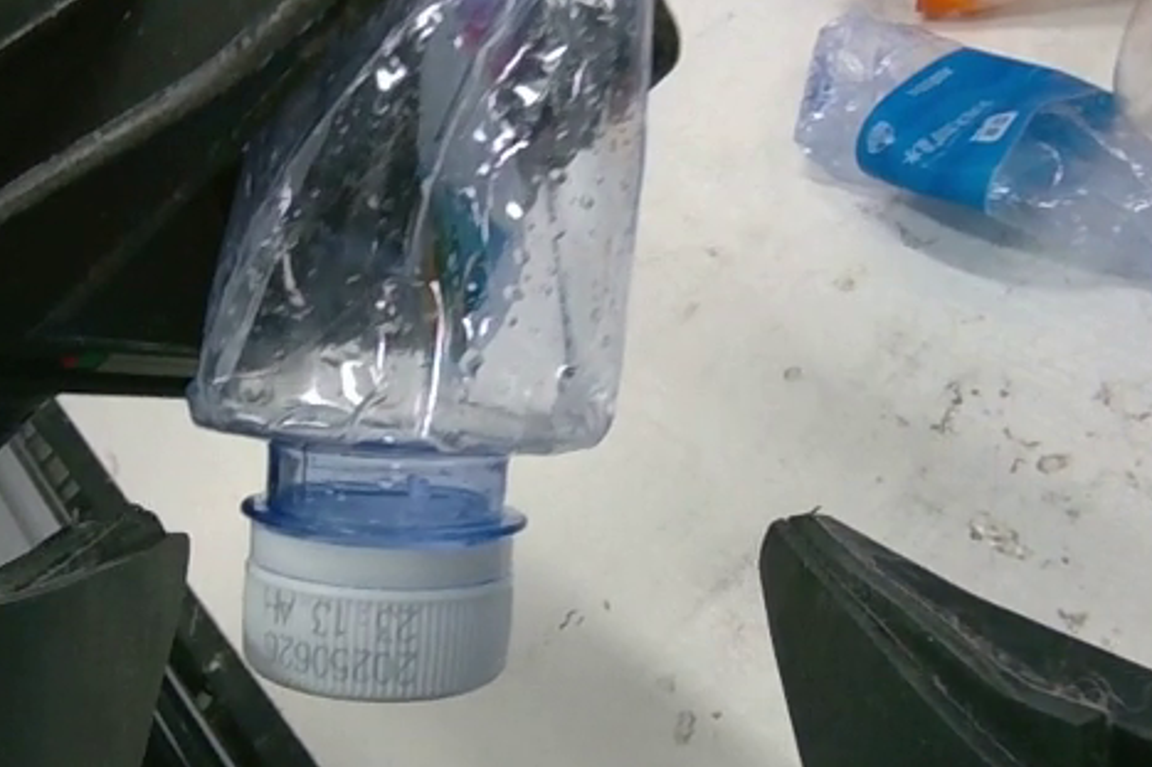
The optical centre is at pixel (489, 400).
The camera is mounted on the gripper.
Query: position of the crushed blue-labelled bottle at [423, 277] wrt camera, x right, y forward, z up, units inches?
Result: -0.3, 4.3, 0.5
